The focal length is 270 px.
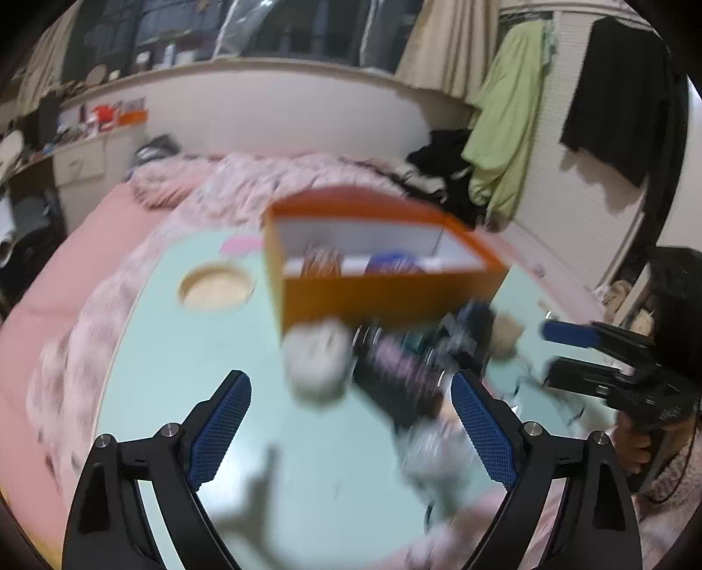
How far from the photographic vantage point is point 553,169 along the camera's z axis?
844 mm

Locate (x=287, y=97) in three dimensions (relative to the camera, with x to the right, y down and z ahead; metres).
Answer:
(-0.322, -1.016, 1.102)

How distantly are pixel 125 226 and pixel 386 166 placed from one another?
1.346 m

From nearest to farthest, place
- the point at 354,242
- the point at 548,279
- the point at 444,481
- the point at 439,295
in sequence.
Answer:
the point at 444,481 < the point at 439,295 < the point at 354,242 < the point at 548,279

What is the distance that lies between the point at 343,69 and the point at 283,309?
1.462 meters

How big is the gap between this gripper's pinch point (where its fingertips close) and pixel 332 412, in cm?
6.6

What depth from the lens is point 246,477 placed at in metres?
0.126

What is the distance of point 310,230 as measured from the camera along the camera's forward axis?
0.976 ft

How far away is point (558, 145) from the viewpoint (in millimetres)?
782

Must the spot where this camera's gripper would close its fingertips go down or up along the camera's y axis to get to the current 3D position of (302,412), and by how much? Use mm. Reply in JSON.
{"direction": "down", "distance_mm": 47}

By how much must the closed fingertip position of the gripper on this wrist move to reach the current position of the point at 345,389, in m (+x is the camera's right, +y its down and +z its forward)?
(-0.003, 0.036, 0.061)

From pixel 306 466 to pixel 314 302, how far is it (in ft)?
0.377

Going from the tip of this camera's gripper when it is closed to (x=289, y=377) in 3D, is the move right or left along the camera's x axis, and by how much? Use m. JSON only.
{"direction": "left", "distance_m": 0.042}

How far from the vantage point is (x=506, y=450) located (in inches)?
2.32

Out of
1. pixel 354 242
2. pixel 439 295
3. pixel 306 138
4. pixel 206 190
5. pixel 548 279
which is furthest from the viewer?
pixel 306 138

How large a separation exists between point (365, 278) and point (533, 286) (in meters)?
0.370

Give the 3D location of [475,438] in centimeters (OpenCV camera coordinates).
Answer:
(4.5, 5.2, 8.0)

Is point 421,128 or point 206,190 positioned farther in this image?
point 421,128

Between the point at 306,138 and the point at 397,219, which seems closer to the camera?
the point at 397,219

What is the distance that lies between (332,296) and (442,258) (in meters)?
0.229

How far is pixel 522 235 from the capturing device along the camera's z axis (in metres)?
1.075

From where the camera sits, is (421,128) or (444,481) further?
(421,128)

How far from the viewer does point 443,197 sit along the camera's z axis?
1295 millimetres

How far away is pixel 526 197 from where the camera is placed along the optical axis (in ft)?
3.370

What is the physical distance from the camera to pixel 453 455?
132mm

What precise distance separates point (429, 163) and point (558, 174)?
2.396ft

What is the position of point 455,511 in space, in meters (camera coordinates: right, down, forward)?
(0.069, 0.142, 0.122)
